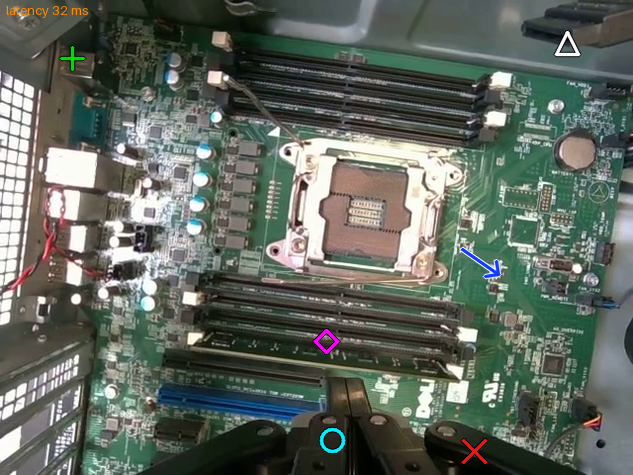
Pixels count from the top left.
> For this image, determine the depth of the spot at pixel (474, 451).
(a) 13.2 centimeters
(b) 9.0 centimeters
(b) 9.0 centimeters
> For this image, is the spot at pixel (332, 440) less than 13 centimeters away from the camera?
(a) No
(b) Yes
(b) Yes
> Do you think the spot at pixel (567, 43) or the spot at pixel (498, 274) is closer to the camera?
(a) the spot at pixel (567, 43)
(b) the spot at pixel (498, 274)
(a) the spot at pixel (567, 43)
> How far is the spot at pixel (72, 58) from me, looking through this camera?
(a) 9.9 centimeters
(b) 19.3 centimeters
(b) 19.3 centimeters
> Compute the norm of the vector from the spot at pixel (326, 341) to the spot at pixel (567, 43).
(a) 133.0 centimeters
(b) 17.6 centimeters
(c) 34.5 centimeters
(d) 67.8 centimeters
(b) 17.6 centimeters
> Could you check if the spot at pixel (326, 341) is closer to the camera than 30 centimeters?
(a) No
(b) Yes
(b) Yes
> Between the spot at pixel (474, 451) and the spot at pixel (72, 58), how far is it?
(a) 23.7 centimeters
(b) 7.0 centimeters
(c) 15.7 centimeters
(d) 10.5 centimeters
(a) 23.7 centimeters
